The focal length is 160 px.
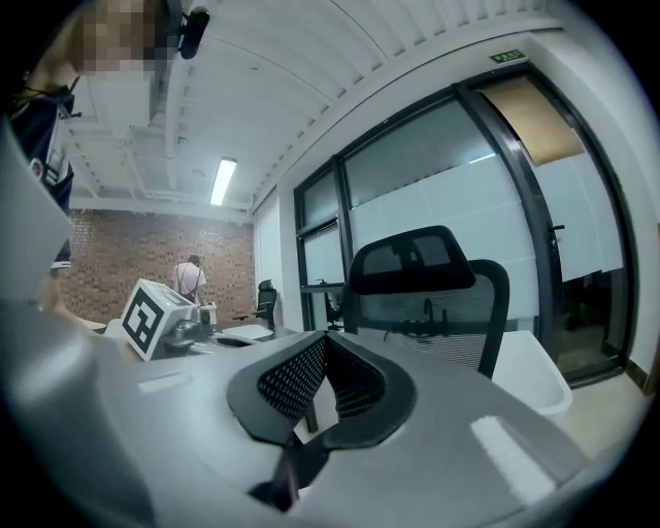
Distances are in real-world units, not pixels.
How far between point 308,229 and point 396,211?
121.3 cm

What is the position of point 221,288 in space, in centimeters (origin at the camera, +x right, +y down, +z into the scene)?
(-209.2, 54.6, 262.2)

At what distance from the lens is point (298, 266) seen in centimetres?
233.4

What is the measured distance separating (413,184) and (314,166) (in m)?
1.418

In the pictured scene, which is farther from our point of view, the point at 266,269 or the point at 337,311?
the point at 266,269

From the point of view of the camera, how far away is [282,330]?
3.290 ft

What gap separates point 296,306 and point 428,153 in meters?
2.415

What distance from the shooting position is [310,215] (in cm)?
229.8

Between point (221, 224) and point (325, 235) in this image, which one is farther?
point (221, 224)

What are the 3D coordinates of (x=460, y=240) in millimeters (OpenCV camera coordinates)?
(977, -143, 968)

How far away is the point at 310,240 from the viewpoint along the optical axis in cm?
223.1

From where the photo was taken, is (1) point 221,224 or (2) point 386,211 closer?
(2) point 386,211

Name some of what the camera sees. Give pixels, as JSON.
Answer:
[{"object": "person", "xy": [189, 277]}]

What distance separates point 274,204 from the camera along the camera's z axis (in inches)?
95.74

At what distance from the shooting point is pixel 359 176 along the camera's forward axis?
5.565ft

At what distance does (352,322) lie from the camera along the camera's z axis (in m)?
0.550

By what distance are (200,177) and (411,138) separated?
120.92 inches

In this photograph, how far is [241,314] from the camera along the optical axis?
280.3 centimetres
